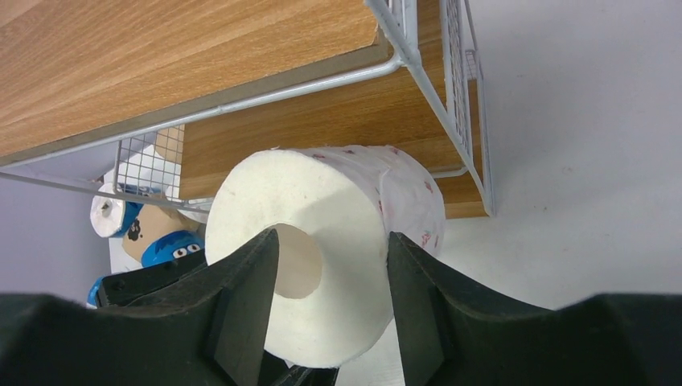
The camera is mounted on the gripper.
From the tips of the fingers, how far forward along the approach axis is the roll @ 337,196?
0.013 m
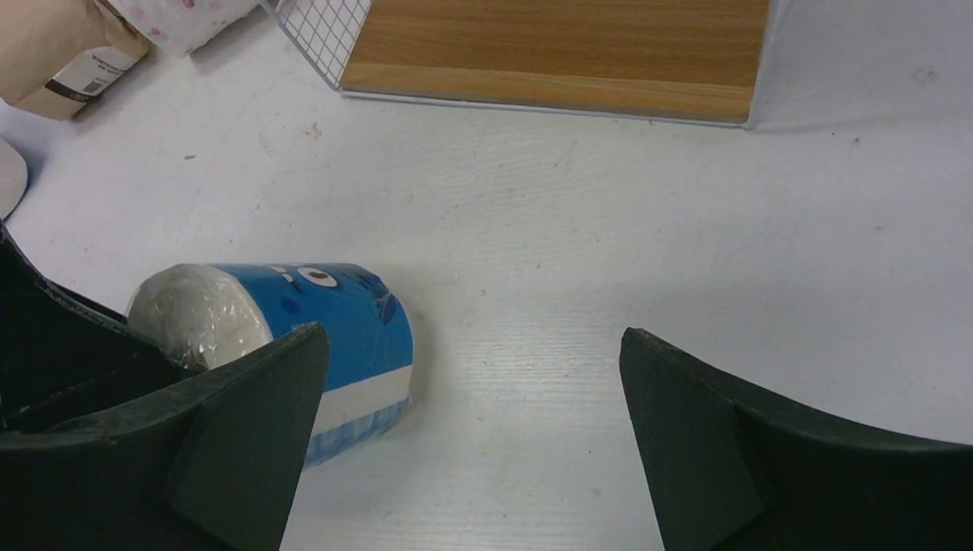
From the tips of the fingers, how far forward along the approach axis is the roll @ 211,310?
0.042 m
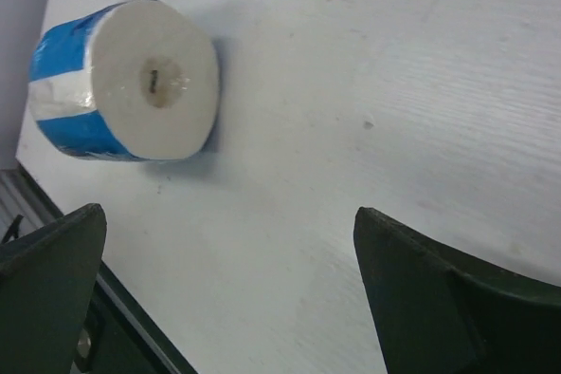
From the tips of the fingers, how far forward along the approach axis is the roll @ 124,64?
0.132 m
